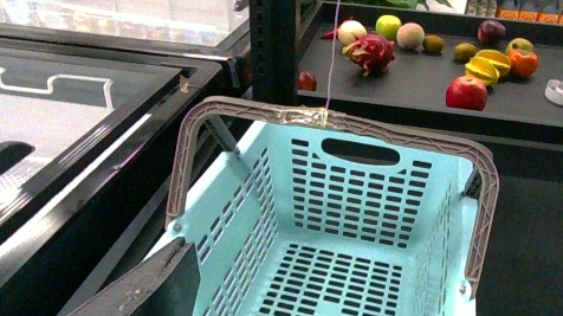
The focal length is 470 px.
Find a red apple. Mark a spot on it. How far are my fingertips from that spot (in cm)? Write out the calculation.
Where the fingertips would meet: at (382, 269), depth ≈ 10.2 cm
Red apple: at (466, 92), depth ≈ 109.0 cm
Forward = object depth − fingertip depth = 109.0 − 10.2 = 98.8 cm
Right of the fingertips ≈ 28.0 cm
Down from the fingertips ≈ -19.9 cm
Total distance = √(forward² + right² + down²) = √(98.8² + 28.0² + (-19.9)²) = 104.6 cm
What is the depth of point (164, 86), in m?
0.813
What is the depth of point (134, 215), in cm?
63.7
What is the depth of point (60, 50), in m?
0.933
